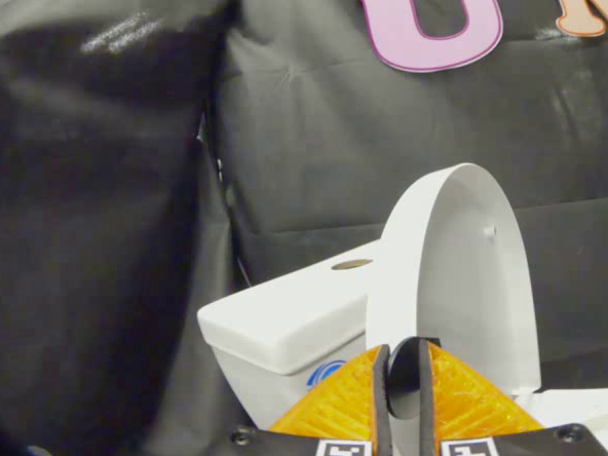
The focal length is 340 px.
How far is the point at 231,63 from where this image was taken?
2.231ft

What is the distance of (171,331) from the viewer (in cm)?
50.9

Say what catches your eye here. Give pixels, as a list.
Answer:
- white toilet lid [457,276]
- white tank [281,325]

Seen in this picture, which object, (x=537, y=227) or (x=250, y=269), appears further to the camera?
(x=250, y=269)

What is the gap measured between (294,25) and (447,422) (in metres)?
0.809

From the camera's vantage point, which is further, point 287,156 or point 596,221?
point 287,156

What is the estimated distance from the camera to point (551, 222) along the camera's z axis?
490 millimetres

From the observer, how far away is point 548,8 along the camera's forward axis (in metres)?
0.382

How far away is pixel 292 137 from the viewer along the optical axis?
0.667m

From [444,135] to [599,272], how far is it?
1.448ft

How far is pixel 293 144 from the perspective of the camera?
0.668m

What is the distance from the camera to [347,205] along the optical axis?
0.653 meters

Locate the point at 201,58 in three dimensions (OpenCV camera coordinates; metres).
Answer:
(-0.248, -0.394, 0.608)

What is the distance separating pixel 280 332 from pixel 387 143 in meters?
0.503

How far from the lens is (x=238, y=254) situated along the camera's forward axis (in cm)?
75.9

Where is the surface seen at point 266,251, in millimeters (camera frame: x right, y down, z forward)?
(-84, 57, 735)

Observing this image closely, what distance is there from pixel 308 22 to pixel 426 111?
1.198 feet

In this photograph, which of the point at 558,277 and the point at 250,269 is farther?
the point at 250,269
